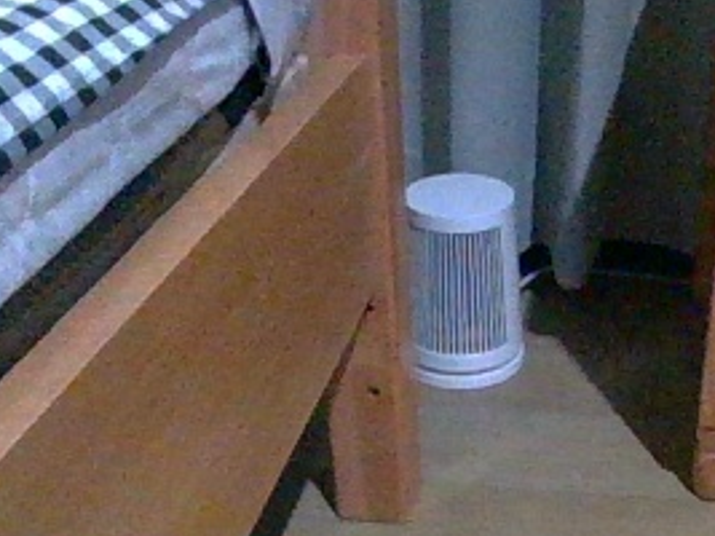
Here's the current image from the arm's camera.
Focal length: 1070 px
- How far does point (x=394, y=154) lie from the point of view of this shot? [centimetres]
= 78.2
- How far does point (x=601, y=186) lie from the point of view of this shot? [centimetres]
= 103.4
- How far does point (x=127, y=95) lie from the point of view of this shot? [centimetres]
= 45.5
